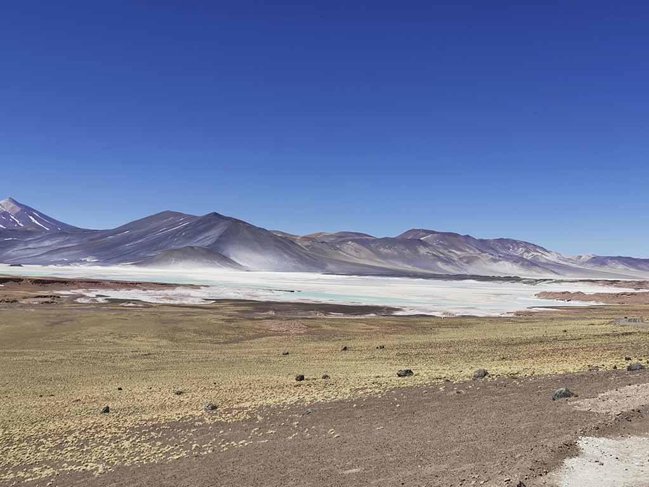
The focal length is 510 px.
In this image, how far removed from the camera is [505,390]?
15651 mm

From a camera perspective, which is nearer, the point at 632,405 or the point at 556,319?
the point at 632,405

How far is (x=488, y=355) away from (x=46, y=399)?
742 inches

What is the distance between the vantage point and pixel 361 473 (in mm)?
9896

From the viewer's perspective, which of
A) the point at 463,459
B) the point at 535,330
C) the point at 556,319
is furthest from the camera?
the point at 556,319

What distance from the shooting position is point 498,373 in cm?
1873

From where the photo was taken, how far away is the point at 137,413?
627 inches

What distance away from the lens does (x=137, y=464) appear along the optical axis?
11.8m

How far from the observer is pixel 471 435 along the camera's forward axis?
11.3 meters

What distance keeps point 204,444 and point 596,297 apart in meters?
81.1

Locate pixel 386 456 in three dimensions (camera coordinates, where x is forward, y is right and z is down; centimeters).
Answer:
(1066, 129, 448)

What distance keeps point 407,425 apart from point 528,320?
35709 millimetres

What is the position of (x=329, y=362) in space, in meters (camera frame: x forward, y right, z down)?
(24.51, 0.24, 5.73)

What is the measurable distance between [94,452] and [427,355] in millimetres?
17132

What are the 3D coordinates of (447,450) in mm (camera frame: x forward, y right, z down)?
(10497, 2542, 4277)

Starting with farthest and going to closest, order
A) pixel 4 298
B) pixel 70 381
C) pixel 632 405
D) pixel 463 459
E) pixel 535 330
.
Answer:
pixel 4 298 > pixel 535 330 > pixel 70 381 > pixel 632 405 > pixel 463 459

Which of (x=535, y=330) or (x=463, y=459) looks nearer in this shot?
(x=463, y=459)

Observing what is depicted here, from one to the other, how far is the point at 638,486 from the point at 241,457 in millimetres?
7840

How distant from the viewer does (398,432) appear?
40.6ft

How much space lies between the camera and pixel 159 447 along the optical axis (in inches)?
508

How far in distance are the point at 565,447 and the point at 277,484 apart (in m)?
5.58

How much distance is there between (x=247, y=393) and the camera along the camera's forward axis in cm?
1801

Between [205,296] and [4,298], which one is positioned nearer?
[4,298]
